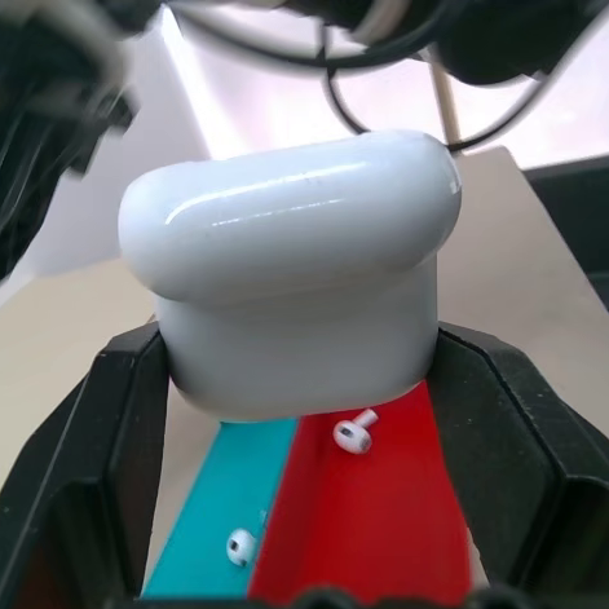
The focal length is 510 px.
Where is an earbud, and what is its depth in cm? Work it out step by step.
Position in the image: (352, 436)
Edge pixels: (352, 420), (367, 450)
Span in pixels = sqrt((367 - 352)^2 + (450 - 420)^2) = 34 px
Actual span: about 1.7 cm
Depth = focal length * actual span / span in pixels = 510 * 1.7 / 34 = 25.5 cm
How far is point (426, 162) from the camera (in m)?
0.071
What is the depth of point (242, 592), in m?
0.210
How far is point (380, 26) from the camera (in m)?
0.208
